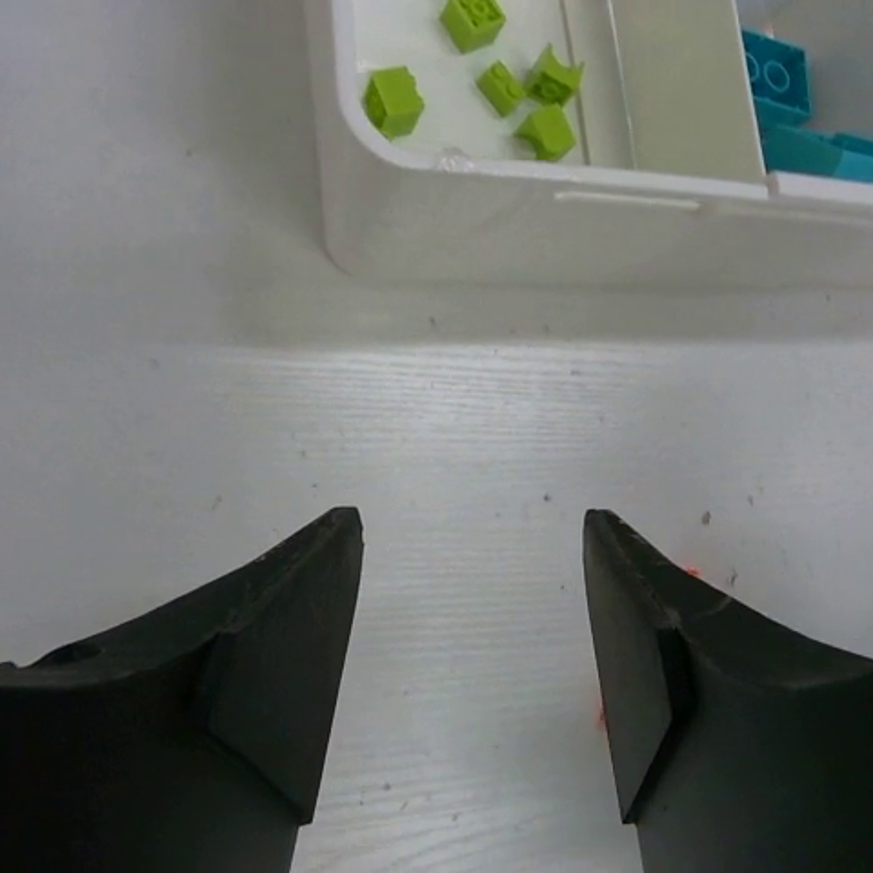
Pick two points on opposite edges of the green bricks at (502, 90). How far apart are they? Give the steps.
Actual size ≈ 1.7 cm
Edge pixels: (485, 69), (516, 107)
Size in pixels = √((516 − 485)² + (107 − 69)²) = 49 px
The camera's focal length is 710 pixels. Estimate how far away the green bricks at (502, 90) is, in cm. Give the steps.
Distance from the camera = focal length × actual size ÷ size in pixels = 710 × 1.7 ÷ 49 = 24.6 cm
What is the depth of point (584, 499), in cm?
26.1
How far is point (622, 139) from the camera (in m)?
0.281
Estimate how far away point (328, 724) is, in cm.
12.3
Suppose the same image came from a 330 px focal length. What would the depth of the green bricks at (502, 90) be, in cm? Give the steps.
Distance from the camera = focal length × actual size ÷ size in pixels = 330 × 1.7 ÷ 49 = 11.4 cm
